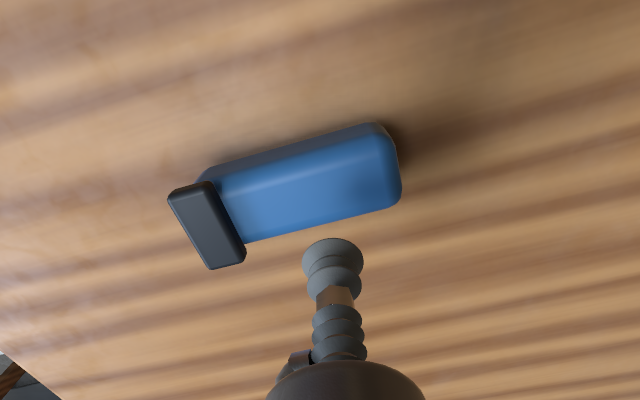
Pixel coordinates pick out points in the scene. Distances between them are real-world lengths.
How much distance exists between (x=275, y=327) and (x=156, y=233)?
0.141 m

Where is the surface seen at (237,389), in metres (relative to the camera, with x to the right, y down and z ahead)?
(-0.093, 0.214, 0.343)

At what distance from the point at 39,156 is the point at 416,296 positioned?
1.030ft

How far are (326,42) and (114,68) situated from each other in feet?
0.424

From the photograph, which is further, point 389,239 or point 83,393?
point 83,393

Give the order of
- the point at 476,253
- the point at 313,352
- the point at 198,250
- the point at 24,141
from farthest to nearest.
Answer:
the point at 476,253 > the point at 24,141 > the point at 198,250 > the point at 313,352

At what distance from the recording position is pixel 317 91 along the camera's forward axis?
0.192 metres

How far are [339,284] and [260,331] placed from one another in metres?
0.226

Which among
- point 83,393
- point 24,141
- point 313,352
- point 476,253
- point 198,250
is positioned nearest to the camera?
point 313,352

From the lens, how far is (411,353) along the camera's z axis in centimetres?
31.8

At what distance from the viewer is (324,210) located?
182mm

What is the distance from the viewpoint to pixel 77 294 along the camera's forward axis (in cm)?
27.1

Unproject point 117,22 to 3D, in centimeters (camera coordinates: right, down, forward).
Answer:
(-11.5, -10.1, 17.3)

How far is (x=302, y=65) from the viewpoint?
0.607ft

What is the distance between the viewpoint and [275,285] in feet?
0.884

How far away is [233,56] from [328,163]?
0.288 ft

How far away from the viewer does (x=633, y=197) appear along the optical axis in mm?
233

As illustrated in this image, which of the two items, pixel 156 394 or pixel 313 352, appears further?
pixel 156 394

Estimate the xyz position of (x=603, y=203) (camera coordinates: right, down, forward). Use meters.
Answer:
(0.219, 0.003, 0.235)

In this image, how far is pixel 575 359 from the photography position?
32.7cm

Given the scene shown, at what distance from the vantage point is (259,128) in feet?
0.665

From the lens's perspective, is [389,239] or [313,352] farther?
[389,239]

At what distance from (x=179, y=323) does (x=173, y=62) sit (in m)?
0.233
